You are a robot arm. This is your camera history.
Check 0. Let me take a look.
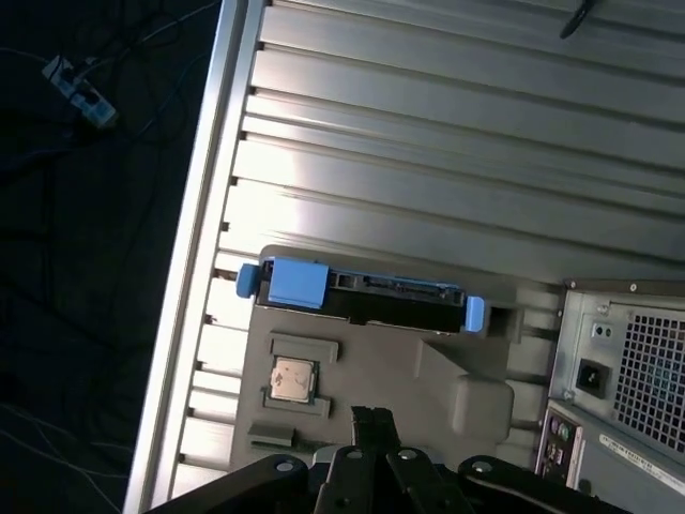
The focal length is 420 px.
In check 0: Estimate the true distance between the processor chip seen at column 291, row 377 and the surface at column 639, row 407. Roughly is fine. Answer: 24 centimetres
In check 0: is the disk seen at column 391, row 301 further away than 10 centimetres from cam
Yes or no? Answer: yes
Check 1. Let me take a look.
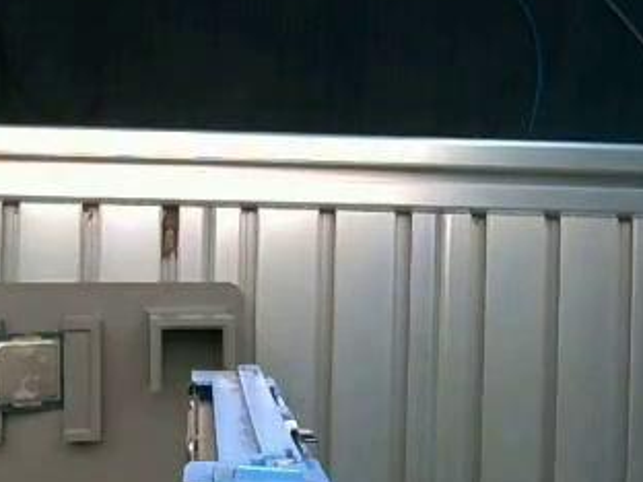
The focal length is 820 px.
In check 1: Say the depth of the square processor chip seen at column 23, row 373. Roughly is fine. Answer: 38 centimetres
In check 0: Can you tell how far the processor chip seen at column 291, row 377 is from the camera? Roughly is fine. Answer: 34 centimetres
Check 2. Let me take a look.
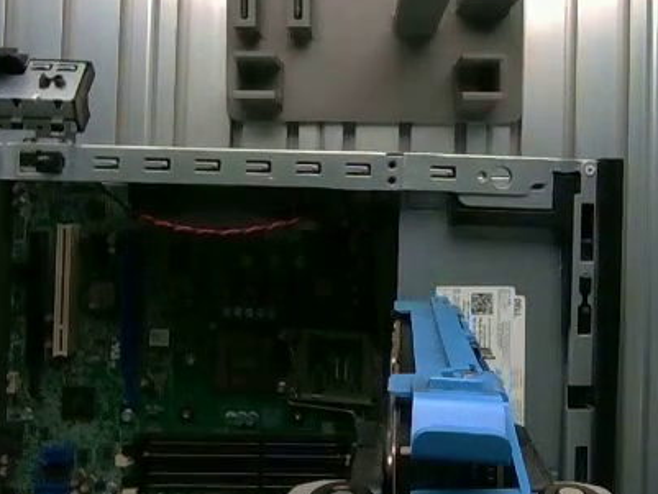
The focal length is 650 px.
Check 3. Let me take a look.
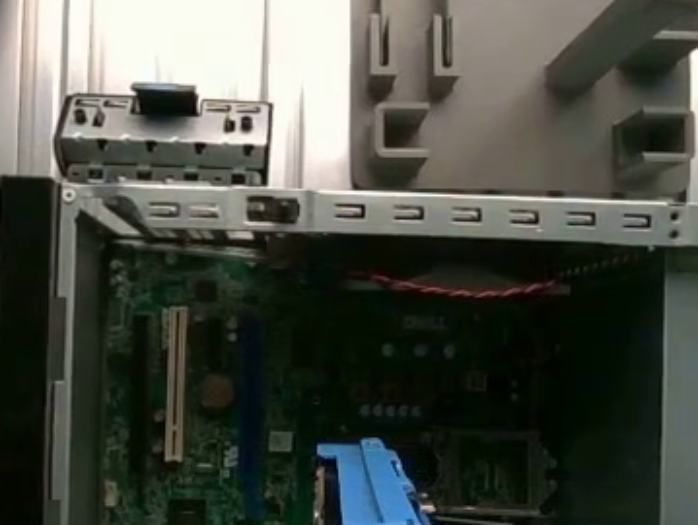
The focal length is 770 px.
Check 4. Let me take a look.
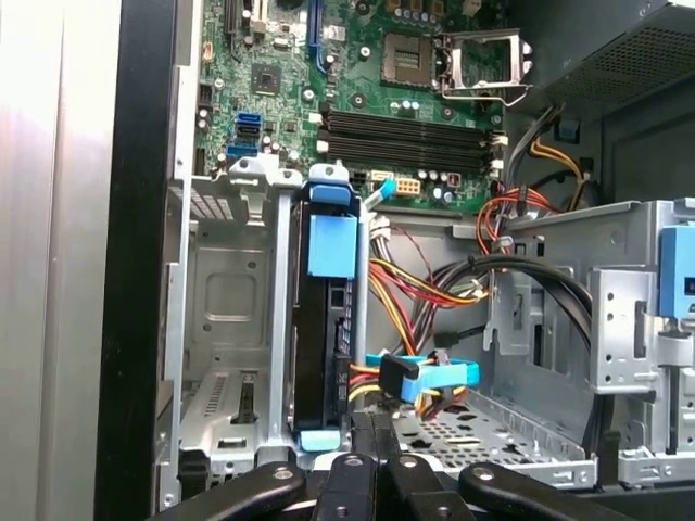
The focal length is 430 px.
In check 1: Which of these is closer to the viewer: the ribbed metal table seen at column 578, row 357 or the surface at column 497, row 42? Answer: the ribbed metal table seen at column 578, row 357
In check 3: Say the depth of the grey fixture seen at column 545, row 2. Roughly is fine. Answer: 48 centimetres
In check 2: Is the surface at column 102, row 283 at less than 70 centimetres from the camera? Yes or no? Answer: yes
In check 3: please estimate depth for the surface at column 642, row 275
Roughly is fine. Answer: 33 centimetres
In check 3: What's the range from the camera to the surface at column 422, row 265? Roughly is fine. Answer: 30 centimetres
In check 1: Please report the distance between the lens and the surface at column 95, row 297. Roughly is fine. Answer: 39 centimetres
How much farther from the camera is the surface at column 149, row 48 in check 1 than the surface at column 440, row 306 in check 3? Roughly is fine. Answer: 76 centimetres
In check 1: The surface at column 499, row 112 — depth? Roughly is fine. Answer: 131 centimetres
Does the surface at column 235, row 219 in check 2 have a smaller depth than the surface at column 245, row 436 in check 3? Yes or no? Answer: yes
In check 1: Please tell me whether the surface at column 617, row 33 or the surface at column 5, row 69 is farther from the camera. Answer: the surface at column 617, row 33
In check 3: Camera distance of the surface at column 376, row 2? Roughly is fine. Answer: 47 centimetres
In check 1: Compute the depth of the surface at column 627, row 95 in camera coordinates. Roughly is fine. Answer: 135 centimetres
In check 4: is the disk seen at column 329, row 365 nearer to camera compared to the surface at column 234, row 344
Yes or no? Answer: yes
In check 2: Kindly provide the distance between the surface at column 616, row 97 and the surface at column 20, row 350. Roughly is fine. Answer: 45 centimetres
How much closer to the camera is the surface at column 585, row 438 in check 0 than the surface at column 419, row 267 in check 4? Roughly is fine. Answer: 6 centimetres
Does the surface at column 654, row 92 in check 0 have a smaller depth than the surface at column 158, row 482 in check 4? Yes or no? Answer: no
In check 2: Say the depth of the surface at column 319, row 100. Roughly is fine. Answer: 45 centimetres
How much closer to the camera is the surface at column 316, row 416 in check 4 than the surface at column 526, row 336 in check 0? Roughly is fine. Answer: 17 centimetres
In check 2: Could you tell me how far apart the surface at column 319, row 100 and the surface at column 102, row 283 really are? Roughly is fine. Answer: 19 centimetres
